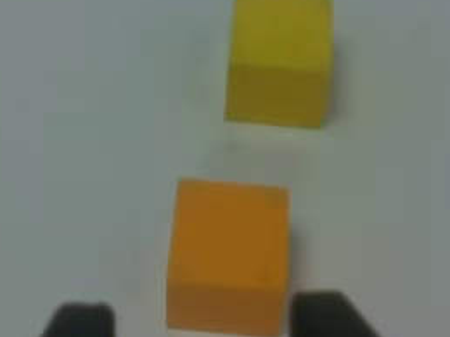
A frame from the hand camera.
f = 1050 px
- Would the robot find the orange block near (227, 256) narrow enough for its fingers, which open to 2.9 cm?
Options: No | Yes
- No
- In the camera's frame, what displacement brings the orange block near (227, 256) to where the yellow block near (279, 56) is? Give left/right, up/down and forward/back.
Options: left 2.4 cm, down 7.1 cm and forward 5.1 cm | right 2.4 cm, up 7.1 cm and forward 5.1 cm | left 2.4 cm, up 7.1 cm and forward 5.1 cm | right 2.4 cm, down 7.1 cm and forward 5.1 cm
- right 2.4 cm, up 7.1 cm and forward 5.1 cm
